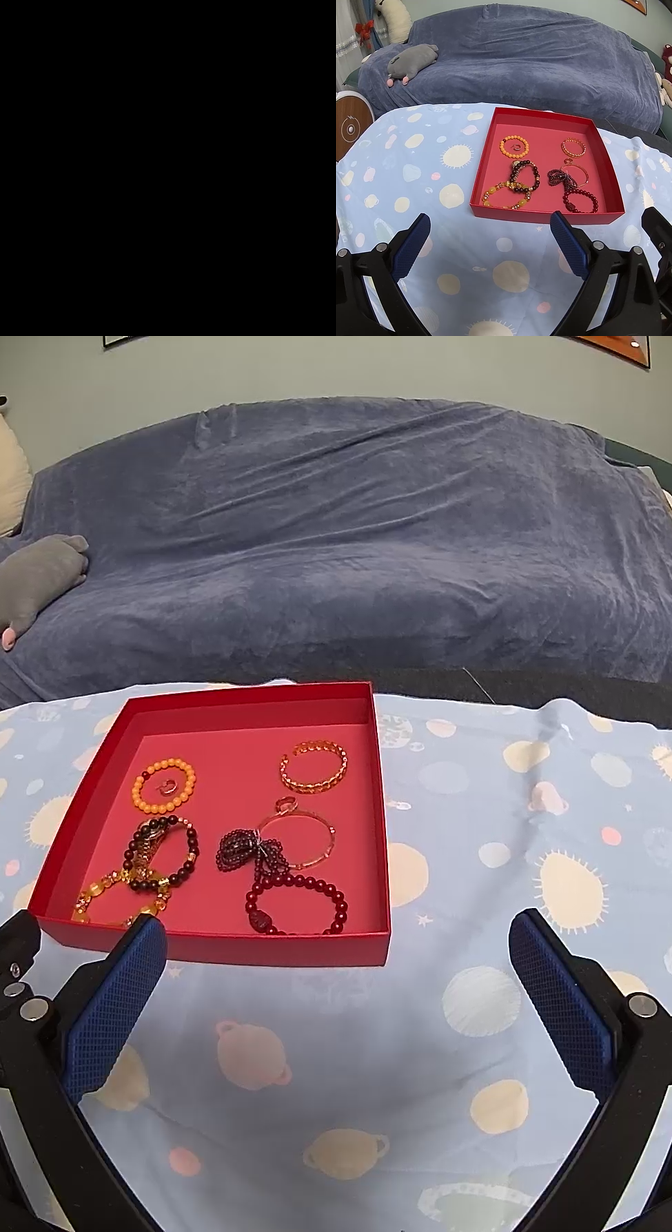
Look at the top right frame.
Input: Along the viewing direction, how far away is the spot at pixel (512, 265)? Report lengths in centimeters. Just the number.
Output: 19.4
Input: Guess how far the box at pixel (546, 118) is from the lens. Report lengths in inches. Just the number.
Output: 13.9
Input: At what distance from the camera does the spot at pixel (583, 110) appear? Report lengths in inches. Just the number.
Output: 31.5
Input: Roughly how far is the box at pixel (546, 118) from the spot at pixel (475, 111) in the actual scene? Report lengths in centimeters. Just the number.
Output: 19.7
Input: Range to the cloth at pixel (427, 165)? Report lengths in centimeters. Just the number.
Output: 30.2
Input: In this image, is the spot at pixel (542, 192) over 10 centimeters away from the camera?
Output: Yes
